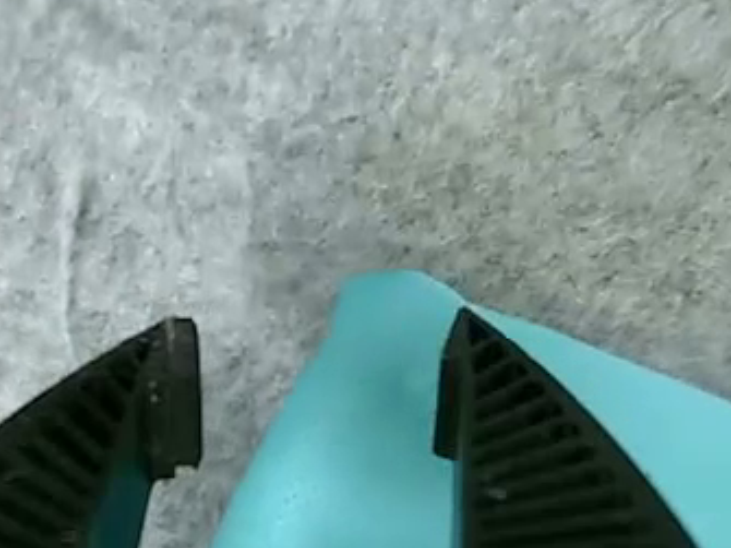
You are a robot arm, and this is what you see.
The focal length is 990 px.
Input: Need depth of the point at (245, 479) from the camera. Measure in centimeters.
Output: 15.3 cm.
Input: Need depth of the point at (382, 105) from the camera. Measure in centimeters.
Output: 13.9 cm.
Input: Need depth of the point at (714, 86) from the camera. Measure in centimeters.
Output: 14.8 cm.
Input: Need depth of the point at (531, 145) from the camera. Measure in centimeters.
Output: 14.6 cm.
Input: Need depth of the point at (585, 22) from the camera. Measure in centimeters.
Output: 14.1 cm.
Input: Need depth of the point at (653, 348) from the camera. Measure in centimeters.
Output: 16.1 cm.
